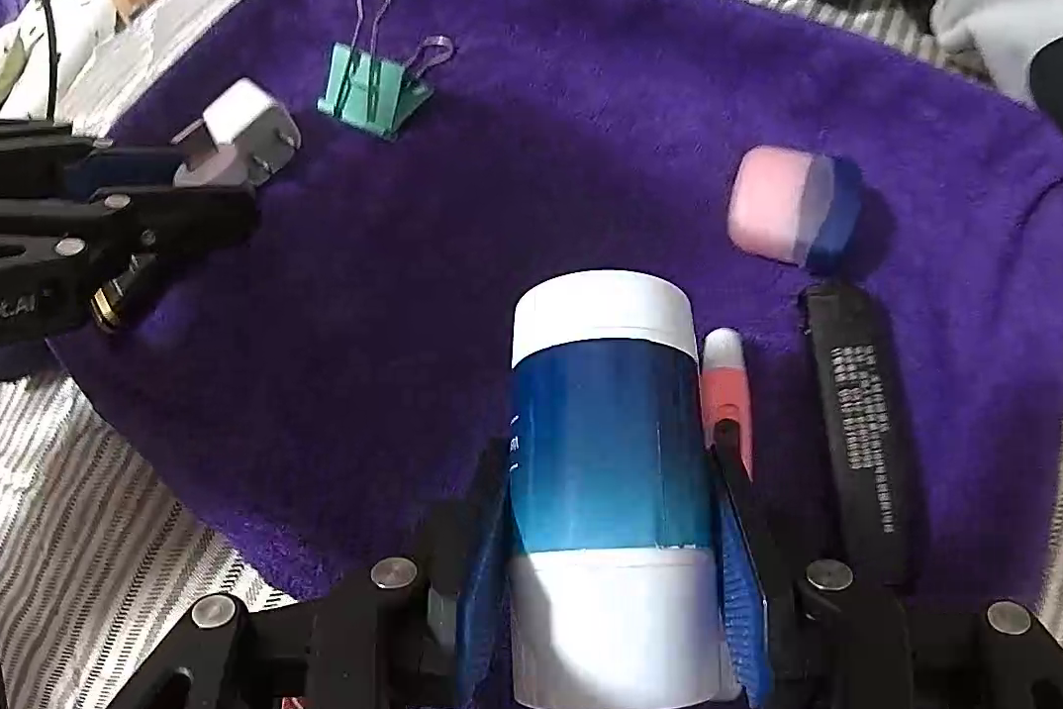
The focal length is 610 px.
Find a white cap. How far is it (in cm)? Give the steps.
Location: (601, 302)
Endpoints: (513, 319), (691, 315)
Size in pixels = sqrt((691 - 513)^2 + (319 - 315)^2) = 178 px
Physical size: about 3.2 cm
Depth = focal length * physical size / size in pixels = 610 * 3.2 / 178 = 11.0 cm
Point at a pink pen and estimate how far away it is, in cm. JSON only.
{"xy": [727, 400], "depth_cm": 14.0}
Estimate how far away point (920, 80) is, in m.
0.167
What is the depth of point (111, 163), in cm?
13.5
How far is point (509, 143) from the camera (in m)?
0.199
